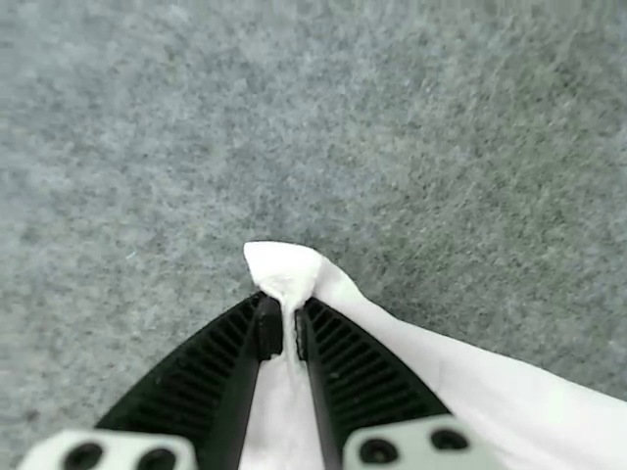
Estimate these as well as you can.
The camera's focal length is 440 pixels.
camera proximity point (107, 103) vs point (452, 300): point (107, 103)
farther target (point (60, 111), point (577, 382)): point (577, 382)
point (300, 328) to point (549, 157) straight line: 8 cm
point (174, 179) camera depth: 11 cm
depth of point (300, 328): 11 cm
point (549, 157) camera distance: 12 cm
